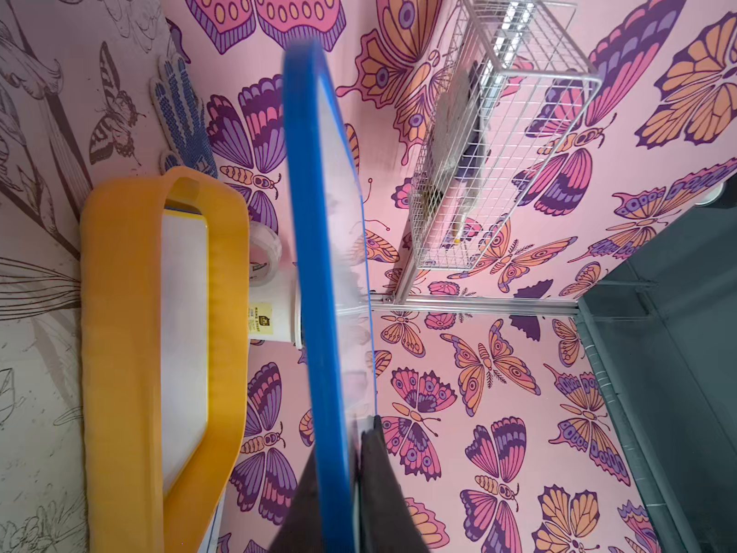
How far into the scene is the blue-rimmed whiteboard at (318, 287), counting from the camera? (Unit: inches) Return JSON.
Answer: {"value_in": 2.2}
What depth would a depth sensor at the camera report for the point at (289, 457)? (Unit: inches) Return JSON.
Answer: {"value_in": 27.6}
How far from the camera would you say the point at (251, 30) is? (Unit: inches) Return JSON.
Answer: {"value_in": 14.2}
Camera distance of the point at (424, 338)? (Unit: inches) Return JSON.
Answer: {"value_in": 34.8}
